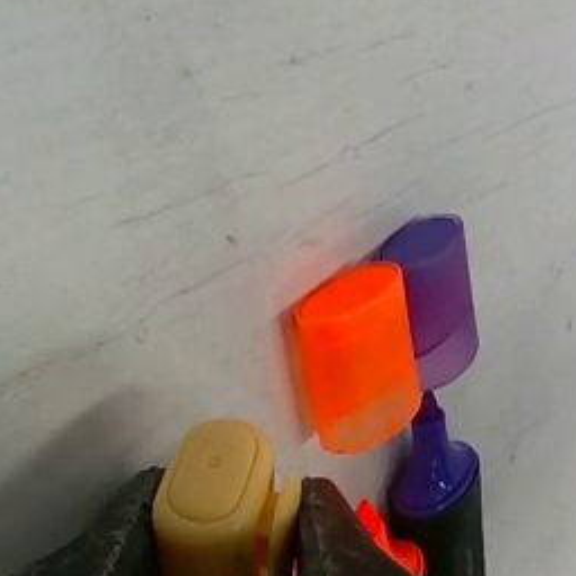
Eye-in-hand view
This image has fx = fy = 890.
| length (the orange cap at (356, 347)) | 0.036 metres. |
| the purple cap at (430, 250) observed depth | 0.183 metres. |
